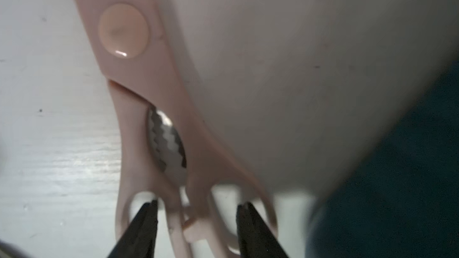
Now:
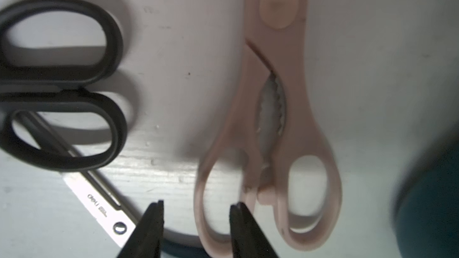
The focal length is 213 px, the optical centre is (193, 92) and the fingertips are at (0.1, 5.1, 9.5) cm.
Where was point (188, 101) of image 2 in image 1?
[49, 140]
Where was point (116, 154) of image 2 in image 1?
out of view
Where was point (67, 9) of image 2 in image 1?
out of view
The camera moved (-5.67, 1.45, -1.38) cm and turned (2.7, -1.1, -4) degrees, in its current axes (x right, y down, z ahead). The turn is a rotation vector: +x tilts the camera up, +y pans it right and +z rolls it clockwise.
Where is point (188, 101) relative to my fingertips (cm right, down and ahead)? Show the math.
Same point in image 1: (49, 140)
Lens distortion: small
Without the rotation = (49, 140) rotated by (-2.7, 1.1, 4) degrees = (50, 140)
Shift in x = 50 − 188 = -138 px
Pixels from centre = 50 − 193 = -143 px
Depth = (focal length × move right − pixels from centre × move ahead) ÷ shift = (213 × (-5.67) − (-143) × (-1.38)) ÷ (-138) = (-1207.71 − 197.34) ÷ (-138) = -1405.05 ÷ (-138) = 10.2 cm
Right of the camera = (x − centre x) × depth ÷ focal length = (188 − 193) × 10.2 ÷ 213 = -0.2 cm
Down from the camera = (y − centre y) × depth ÷ focal length = (101 − 92) × 10.2 ÷ 213 = 0.4 cm
From the fingertips = (right, down, depth) − fingertips = (-0.2, 0.4, 10.2) − (0.1, 5.1, 9.5) = (-0.3, -4.7, 0.7) cm
Would the fingertips close on that exact spot? no
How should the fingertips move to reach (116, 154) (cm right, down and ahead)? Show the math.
Same point in image 1: out of view, so can't triangulate
Depth by eye ≈ 10.0 cm
Right of the camera ≈ -3.6 cm
Down from the camera ≈ 2.7 cm
From the fingertips = (right, down, depth) − fingertips = (-3.6, 2.7, 10.0) − (0.1, 5.1, 9.5) = (-3.7, -2.4, 0.5) cm
Would the fingertips close on that exact spot? no
